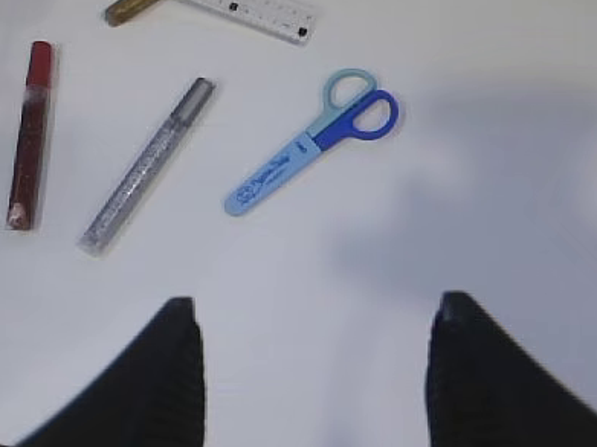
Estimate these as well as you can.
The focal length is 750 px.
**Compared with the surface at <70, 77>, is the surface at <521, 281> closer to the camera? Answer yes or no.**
yes

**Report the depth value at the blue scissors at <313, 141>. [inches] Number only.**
18

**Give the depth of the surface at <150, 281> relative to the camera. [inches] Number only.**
18

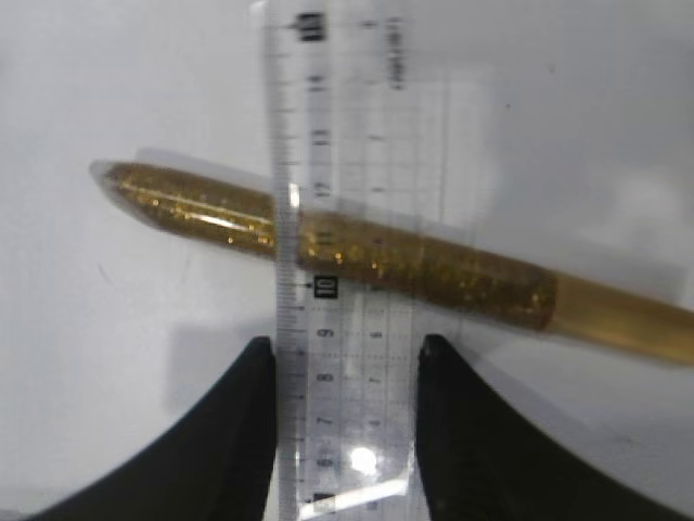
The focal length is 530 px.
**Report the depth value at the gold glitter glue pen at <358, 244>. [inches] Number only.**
4

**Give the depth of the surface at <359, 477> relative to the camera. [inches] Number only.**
5

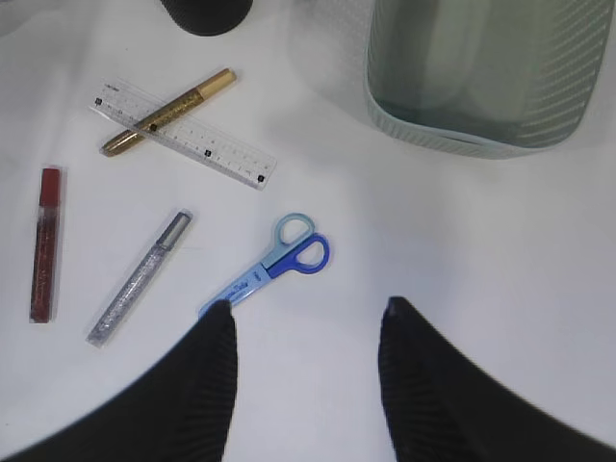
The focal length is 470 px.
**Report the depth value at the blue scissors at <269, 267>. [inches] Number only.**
15

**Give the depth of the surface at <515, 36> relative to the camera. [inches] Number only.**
16

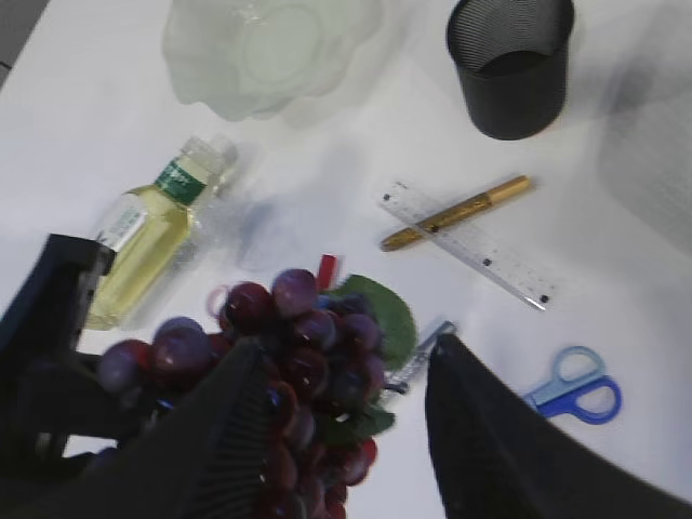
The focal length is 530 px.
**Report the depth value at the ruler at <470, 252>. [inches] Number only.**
17

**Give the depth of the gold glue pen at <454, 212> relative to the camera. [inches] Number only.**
17

